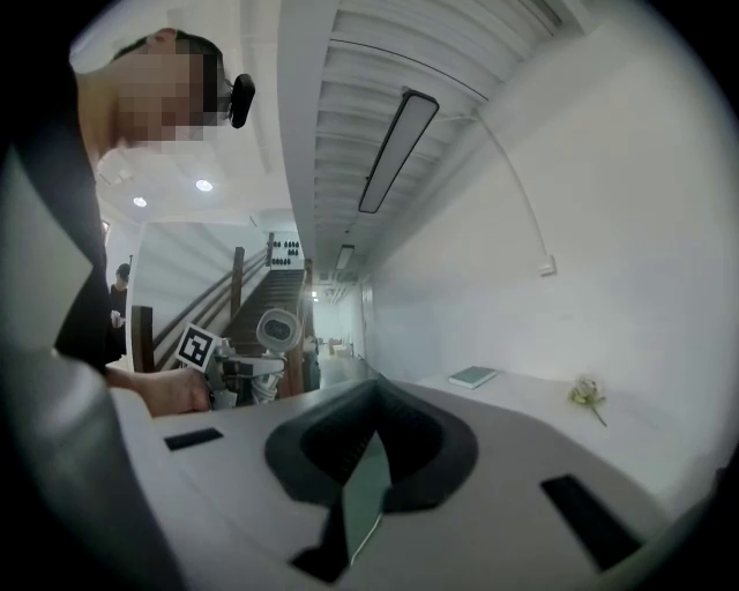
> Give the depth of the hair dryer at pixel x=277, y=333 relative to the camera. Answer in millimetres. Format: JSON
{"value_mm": 268}
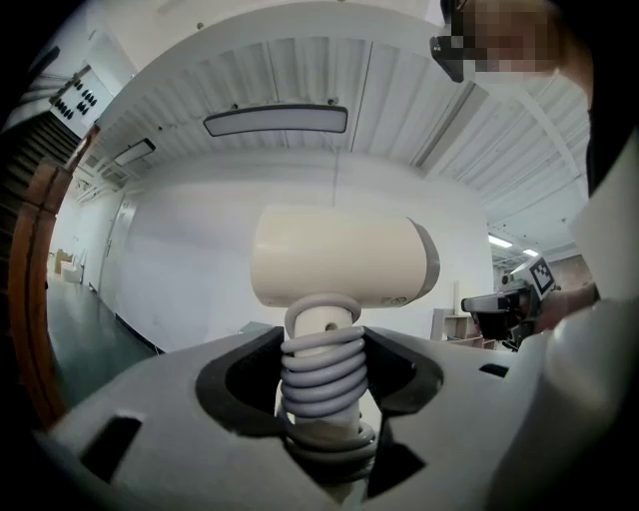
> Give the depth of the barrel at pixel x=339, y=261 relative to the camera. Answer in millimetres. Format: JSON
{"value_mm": 86}
